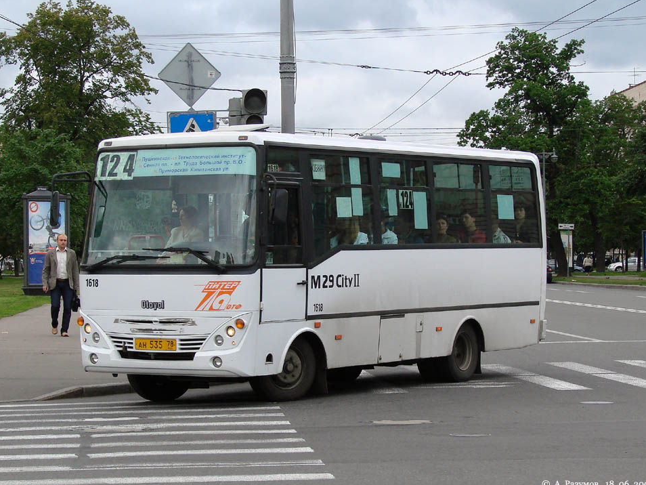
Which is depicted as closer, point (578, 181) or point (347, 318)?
point (347, 318)

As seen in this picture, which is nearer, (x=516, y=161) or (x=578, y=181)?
(x=516, y=161)

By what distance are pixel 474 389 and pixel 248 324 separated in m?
3.75

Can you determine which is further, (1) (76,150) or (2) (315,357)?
(1) (76,150)

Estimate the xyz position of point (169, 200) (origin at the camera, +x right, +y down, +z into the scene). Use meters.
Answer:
(-1.63, -0.45, 11.15)

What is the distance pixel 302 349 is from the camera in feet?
38.3

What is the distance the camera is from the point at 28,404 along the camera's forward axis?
1193cm

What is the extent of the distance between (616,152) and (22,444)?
72656 millimetres

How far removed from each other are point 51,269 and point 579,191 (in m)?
51.9

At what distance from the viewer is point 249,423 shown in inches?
388

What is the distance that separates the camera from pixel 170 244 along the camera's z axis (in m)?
11.1

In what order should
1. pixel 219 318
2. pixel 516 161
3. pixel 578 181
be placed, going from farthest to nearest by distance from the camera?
pixel 578 181 → pixel 516 161 → pixel 219 318

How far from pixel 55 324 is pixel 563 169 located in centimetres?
5186

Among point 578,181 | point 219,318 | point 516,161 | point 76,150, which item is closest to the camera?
point 219,318

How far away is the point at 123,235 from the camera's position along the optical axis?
1134 cm

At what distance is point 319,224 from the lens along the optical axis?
12.0 meters

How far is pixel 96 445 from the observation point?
8.69 metres

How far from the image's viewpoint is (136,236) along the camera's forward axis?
11275 millimetres

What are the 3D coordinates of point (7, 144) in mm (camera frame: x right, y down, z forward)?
(-15139, -4689, 50327)

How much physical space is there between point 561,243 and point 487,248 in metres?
56.1

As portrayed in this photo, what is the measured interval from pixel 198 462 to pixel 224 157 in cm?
422

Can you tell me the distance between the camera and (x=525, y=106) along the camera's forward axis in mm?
67317

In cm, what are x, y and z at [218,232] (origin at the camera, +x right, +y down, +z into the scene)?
(-109, -10, 1093)
